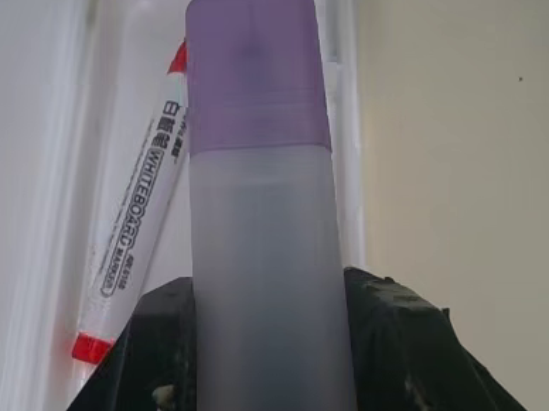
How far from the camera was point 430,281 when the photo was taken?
154mm

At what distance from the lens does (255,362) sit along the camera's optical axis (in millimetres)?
82

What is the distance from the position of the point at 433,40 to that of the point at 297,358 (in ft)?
0.434

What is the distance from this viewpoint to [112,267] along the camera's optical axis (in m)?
0.159

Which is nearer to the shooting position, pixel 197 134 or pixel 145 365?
pixel 145 365

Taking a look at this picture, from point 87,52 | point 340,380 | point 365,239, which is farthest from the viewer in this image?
point 87,52

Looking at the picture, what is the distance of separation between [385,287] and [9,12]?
5.90 inches

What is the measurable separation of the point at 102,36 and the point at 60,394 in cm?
12.6

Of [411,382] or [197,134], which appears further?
[197,134]

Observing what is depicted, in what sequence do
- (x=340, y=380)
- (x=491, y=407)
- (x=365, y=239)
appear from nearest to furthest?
(x=491, y=407) → (x=340, y=380) → (x=365, y=239)

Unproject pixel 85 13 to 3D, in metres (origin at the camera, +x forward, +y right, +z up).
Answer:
(0.199, -0.068, 0.069)

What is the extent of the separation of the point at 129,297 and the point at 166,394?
10.0 centimetres

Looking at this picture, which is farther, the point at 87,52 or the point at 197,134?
the point at 87,52

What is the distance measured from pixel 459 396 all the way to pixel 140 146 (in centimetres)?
13.4

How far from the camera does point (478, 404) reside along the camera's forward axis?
63 mm

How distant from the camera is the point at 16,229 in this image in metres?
0.159

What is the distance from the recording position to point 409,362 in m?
0.068

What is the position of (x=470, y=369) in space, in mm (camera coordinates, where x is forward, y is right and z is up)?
(67, 23, -20)

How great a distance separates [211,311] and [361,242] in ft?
0.270

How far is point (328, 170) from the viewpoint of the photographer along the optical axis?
95 millimetres

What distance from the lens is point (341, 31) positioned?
18.5 centimetres

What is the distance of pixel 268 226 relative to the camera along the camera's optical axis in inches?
3.47

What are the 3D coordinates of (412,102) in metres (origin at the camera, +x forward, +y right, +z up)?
(0.175, 0.041, 0.031)
